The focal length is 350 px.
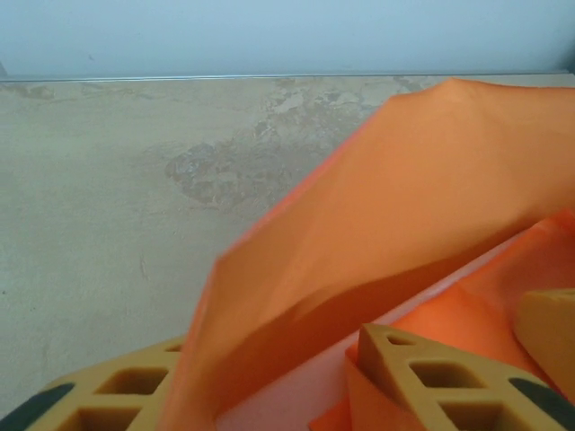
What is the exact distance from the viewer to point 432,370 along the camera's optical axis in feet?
0.234

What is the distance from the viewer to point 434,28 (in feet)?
1.731

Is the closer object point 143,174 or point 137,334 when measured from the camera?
point 137,334

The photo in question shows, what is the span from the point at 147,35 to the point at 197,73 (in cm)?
7.8

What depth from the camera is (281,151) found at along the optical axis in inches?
14.10

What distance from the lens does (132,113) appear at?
0.361 m

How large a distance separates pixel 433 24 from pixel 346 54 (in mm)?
139

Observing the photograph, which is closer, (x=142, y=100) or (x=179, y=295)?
(x=179, y=295)

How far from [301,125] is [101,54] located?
27.4 cm

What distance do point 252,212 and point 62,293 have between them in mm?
153

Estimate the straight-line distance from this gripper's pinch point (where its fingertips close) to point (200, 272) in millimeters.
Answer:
182

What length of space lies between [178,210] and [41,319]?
12.1 centimetres

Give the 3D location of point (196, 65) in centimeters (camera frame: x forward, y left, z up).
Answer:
(48.0, 12.1, 20.4)

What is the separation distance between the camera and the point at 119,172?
12.23 inches

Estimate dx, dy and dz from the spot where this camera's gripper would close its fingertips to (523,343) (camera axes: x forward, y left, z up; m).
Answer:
(0.010, -0.071, -0.005)

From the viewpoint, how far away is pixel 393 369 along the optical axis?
6.7 centimetres

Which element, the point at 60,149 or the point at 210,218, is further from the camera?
the point at 60,149

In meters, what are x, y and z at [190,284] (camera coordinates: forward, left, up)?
(0.257, 0.068, -0.052)

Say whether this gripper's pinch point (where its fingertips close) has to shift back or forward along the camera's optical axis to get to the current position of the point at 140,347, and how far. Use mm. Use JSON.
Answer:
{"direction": "forward", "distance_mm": 132}

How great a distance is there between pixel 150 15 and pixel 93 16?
0.206 ft

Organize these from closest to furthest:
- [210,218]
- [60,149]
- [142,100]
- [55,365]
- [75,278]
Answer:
[55,365]
[75,278]
[210,218]
[60,149]
[142,100]

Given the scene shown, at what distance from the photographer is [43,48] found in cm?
41.7

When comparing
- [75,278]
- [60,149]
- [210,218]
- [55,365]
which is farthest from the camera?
[60,149]

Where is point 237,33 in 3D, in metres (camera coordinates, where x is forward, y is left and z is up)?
(0.458, 0.061, 0.236)

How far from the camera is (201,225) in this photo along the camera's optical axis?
29.0cm

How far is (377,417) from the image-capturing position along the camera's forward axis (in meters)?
0.073

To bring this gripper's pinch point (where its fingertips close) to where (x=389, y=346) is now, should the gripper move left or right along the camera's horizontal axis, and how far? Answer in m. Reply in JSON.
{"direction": "right", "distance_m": 0.022}
